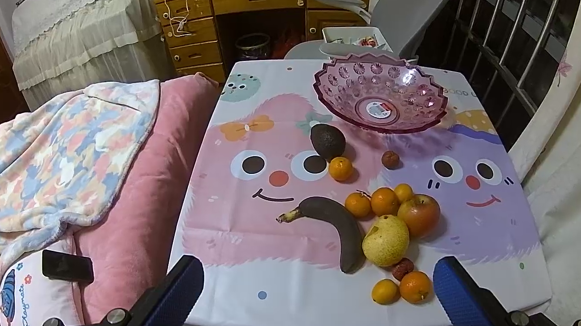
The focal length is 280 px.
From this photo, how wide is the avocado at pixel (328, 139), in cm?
Approximately 5.5 cm.
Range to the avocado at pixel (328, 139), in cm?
Approximately 46.1 cm.
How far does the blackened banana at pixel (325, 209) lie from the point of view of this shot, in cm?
Approximately 40.9 cm.
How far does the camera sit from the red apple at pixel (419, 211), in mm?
Approximately 372 mm.
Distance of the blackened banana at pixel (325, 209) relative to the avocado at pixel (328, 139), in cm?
Approximately 12.5 cm.
